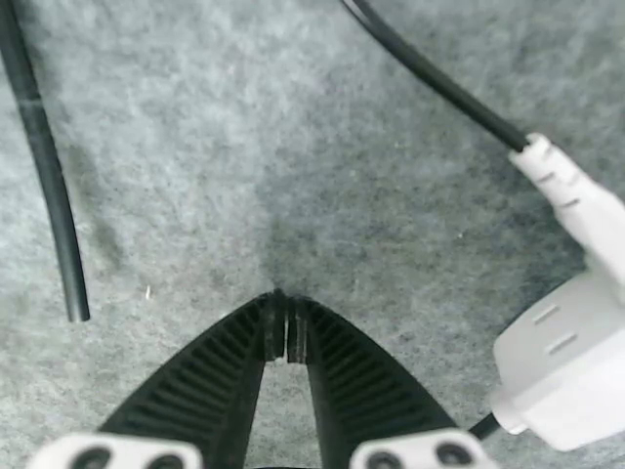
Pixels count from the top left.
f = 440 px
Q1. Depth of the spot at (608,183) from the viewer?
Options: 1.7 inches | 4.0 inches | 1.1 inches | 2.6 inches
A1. 4.0 inches

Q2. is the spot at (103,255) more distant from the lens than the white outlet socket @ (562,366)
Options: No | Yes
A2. Yes

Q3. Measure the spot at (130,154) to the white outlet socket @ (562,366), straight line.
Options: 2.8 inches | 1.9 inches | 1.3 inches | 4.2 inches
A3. 4.2 inches

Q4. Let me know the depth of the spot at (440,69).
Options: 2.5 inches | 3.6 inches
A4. 3.6 inches

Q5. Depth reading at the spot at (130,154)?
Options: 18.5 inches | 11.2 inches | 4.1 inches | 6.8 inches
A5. 4.1 inches

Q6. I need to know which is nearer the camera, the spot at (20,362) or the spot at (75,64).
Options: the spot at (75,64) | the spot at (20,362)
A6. the spot at (75,64)

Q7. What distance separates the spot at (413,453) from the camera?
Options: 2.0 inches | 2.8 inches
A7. 2.8 inches

